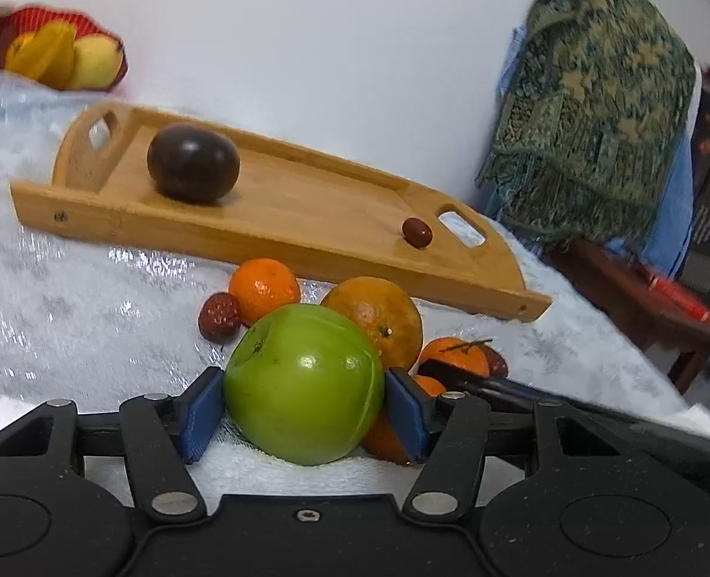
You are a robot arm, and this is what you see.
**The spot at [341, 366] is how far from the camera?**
about 13.7 centimeters

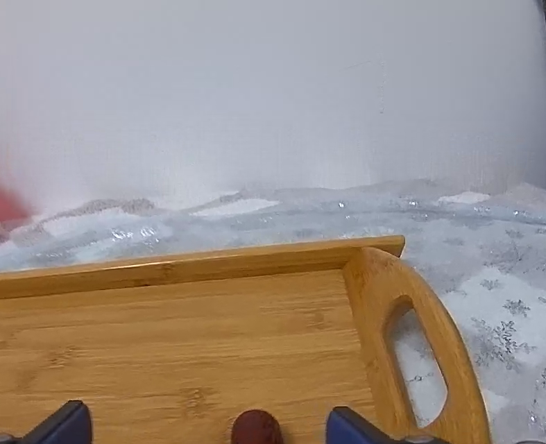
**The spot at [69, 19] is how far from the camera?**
about 56.0 centimeters

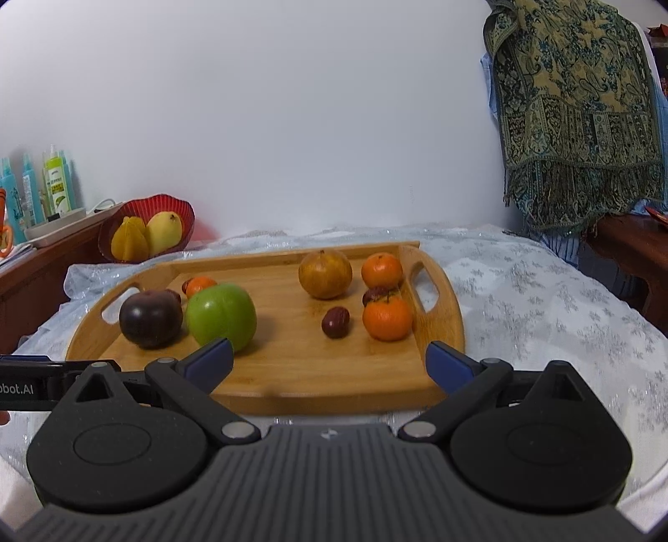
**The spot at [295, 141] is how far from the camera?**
about 64.3 centimeters

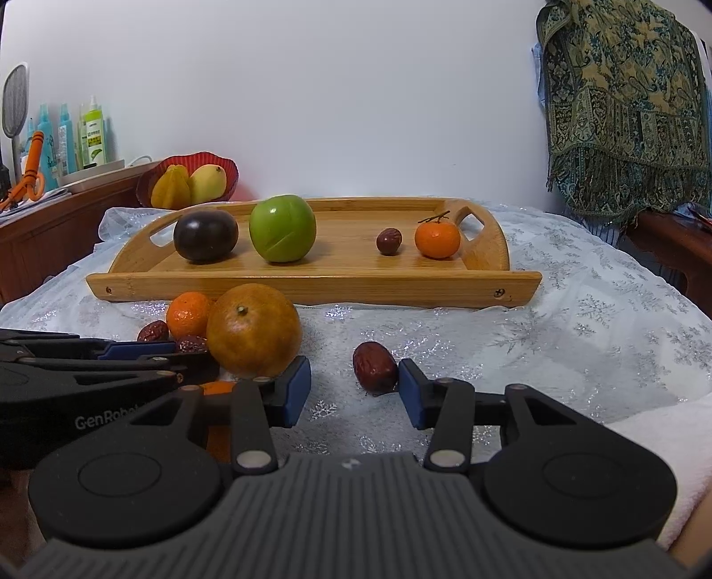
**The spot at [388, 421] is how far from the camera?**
about 14.7 centimeters

